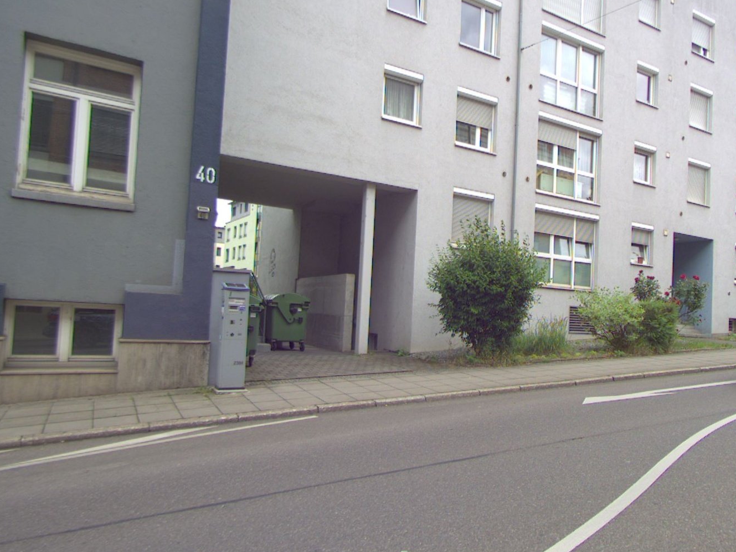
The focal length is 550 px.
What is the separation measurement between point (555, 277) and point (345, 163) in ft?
25.3

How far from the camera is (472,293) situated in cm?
1216

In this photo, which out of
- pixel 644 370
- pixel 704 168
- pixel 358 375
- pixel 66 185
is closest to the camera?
pixel 66 185

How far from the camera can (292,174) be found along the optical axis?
14830 millimetres

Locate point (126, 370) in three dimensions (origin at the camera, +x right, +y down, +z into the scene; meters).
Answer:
(-3.77, 1.43, 8.94)

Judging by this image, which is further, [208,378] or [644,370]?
[644,370]

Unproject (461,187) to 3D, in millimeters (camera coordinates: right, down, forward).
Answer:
(2630, -2377, 15077)

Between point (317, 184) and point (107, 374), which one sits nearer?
point (107, 374)

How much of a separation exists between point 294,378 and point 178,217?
3299mm

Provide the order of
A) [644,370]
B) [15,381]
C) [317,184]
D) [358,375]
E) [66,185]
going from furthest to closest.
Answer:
[317,184], [644,370], [358,375], [66,185], [15,381]

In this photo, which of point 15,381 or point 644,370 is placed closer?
point 15,381

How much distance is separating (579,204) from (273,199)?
9989mm

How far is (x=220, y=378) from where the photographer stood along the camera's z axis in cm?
906

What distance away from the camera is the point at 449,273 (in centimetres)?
1244

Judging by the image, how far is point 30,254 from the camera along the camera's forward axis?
8.62m

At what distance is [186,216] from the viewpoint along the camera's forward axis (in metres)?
9.40

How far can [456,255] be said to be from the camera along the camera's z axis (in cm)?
1273

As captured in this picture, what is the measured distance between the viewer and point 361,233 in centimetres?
1392

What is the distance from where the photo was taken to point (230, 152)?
12487 mm

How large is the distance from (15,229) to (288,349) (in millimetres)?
6336

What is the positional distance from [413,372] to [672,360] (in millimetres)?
6562

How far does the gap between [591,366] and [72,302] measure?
9932 millimetres

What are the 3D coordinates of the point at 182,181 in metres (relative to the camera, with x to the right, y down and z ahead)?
(-3.07, -1.52, 9.48)
